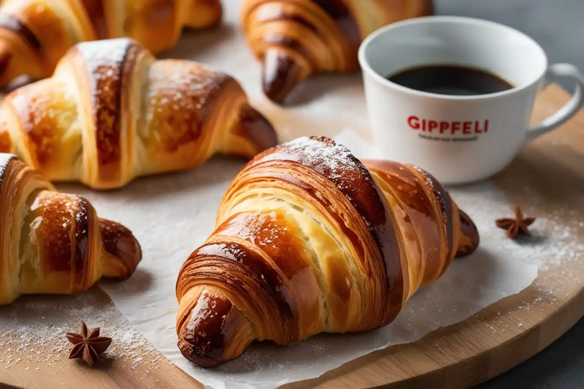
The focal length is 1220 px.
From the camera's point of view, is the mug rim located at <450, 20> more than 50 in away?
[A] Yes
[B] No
B
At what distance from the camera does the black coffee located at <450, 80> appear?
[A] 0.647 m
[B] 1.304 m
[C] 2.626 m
A
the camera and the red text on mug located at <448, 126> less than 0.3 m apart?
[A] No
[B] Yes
A
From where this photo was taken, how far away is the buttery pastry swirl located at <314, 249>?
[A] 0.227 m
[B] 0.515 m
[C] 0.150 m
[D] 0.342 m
B
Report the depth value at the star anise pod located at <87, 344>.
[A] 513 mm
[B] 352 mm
A
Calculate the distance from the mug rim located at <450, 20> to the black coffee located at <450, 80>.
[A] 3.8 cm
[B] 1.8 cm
A
